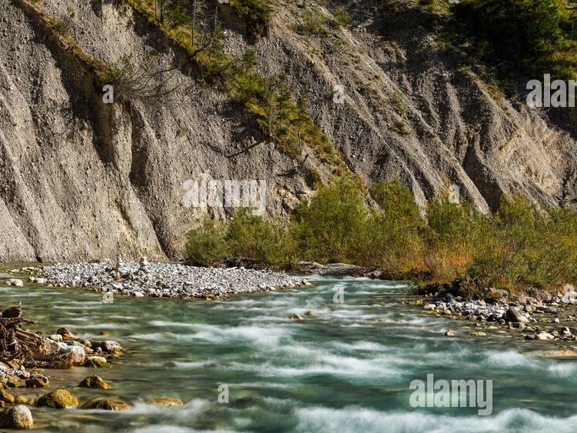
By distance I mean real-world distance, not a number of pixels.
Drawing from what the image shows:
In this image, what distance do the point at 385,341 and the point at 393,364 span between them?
2467 millimetres

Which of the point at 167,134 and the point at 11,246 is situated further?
the point at 167,134

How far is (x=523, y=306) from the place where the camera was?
2104cm

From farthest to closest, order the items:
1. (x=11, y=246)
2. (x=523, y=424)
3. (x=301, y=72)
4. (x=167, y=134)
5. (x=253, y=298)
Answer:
(x=301, y=72) → (x=167, y=134) → (x=11, y=246) → (x=253, y=298) → (x=523, y=424)

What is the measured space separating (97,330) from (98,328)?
35 centimetres

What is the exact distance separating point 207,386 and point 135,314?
7.73 meters

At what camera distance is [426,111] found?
190 ft

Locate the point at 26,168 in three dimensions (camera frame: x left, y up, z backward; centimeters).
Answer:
(1260, 230, -3471)

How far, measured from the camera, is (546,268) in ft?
78.4

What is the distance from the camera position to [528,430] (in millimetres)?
9753

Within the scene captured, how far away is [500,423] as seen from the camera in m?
9.95

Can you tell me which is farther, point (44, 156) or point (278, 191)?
point (278, 191)

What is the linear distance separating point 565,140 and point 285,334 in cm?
5021

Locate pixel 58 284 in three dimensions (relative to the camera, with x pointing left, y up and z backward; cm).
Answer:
(777, -228, -2436)

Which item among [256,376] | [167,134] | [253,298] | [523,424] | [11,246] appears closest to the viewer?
[523,424]

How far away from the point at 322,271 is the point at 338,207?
16.0 feet

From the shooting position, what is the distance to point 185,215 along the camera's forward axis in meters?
40.3

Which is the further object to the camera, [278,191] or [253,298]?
[278,191]

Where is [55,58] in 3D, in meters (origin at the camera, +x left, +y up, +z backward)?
(12.34, 8.36, -38.49)

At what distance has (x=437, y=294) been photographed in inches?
912

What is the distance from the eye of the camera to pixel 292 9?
58031 millimetres

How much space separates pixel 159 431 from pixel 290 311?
11.6m

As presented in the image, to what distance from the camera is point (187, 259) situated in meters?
33.6
